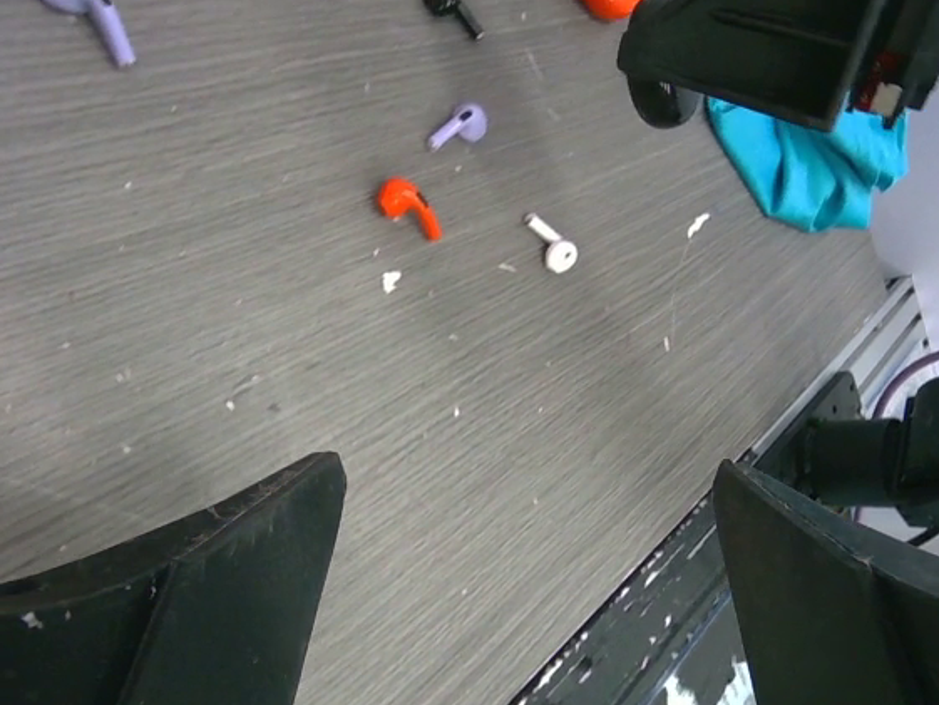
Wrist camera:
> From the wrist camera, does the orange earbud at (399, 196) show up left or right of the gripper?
I'm going with left.
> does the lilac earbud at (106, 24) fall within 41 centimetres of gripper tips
yep
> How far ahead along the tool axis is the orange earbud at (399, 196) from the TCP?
150 millimetres more.
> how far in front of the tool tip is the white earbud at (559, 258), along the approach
Roughly 180 millimetres ahead of the tips.
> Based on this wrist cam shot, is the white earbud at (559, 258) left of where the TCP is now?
nope
